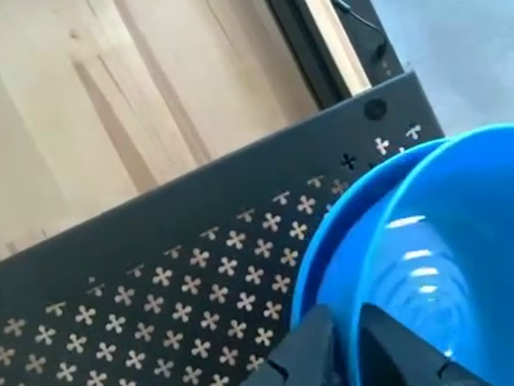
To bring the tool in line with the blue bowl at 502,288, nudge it right.
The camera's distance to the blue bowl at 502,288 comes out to 0.163 metres.
